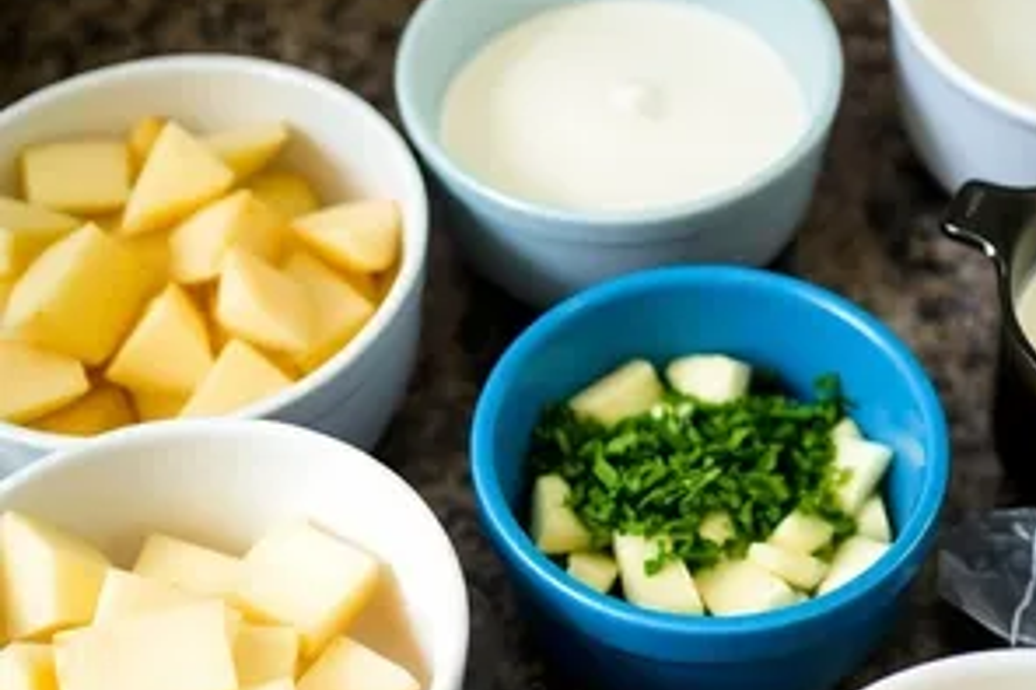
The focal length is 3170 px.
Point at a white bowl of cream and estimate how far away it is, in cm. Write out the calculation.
Pixel: (621, 103)
Endpoints: (404, 120), (841, 78)
Size in pixels = √((841 - 404)² + (120 - 78)²) = 439 px
True size ≈ 12.7 cm
Depth = focal length × true size / size in pixels = 3170 × 12.7 / 439 = 91.7 cm
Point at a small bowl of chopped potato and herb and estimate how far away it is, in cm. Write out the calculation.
Pixel: (712, 485)
Endpoints: (474, 432), (932, 534)
Size in pixels = √((932 - 474)² + (534 - 432)²) = 469 px
True size ≈ 12.4 cm
Depth = focal length × true size / size in pixels = 3170 × 12.4 / 469 = 83.8 cm
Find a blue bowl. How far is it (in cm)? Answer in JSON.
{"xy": [782, 352], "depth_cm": 87.1}
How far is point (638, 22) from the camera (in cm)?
94.5
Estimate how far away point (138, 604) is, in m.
0.776
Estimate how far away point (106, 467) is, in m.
0.802
